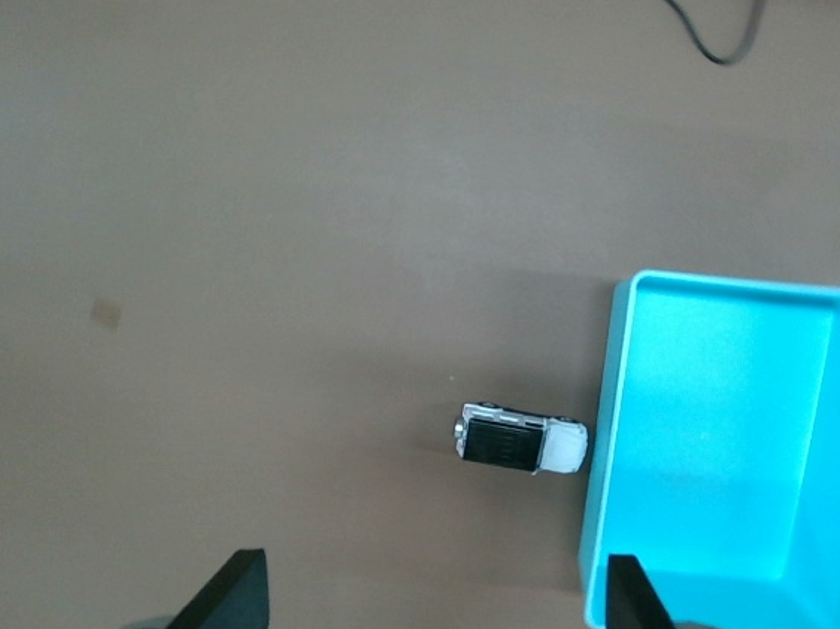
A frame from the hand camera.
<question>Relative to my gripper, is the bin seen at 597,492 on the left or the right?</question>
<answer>right</answer>
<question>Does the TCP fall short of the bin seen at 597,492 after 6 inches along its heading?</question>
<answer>yes</answer>
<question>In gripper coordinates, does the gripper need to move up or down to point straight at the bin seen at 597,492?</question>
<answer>down</answer>
